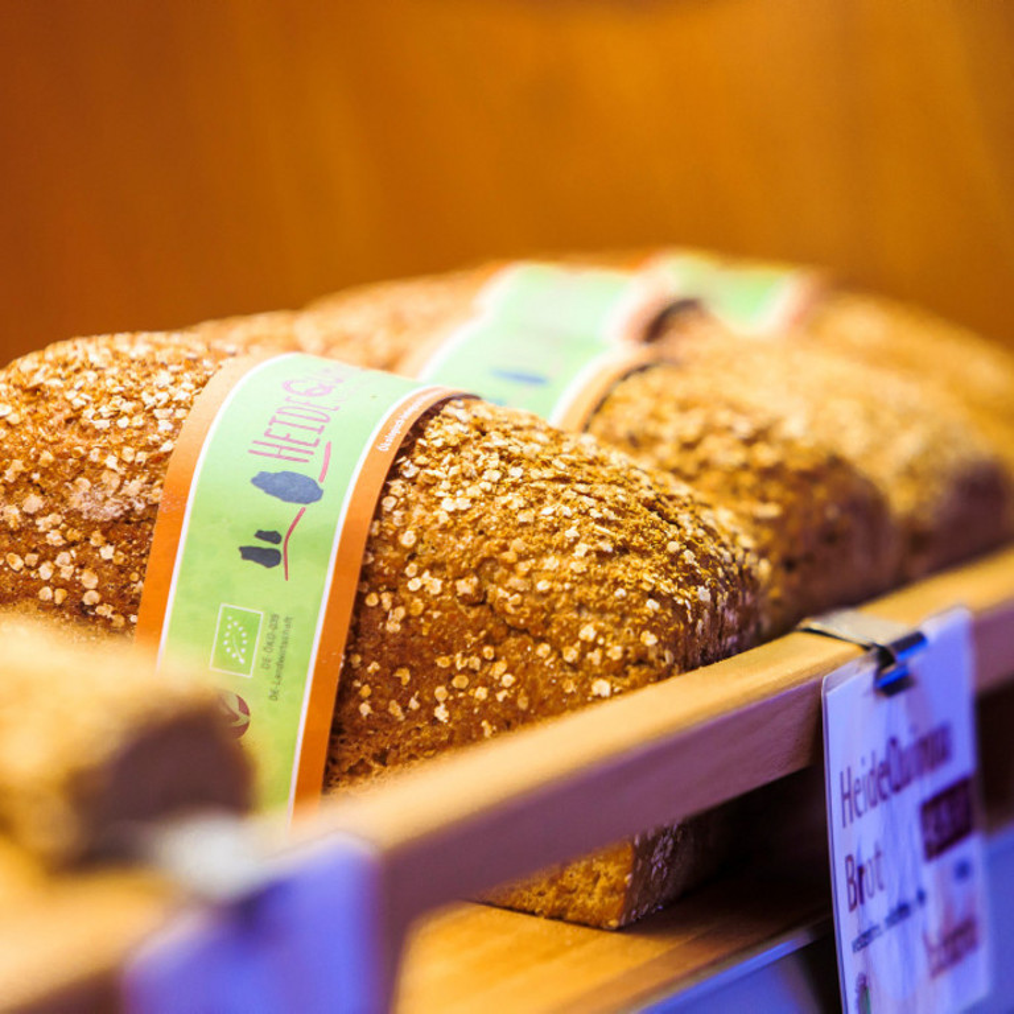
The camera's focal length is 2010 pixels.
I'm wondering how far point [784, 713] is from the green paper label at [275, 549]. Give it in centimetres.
13.7
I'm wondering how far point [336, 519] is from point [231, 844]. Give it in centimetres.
14.0
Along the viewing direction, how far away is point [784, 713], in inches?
20.3
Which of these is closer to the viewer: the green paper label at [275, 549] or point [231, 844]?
point [231, 844]
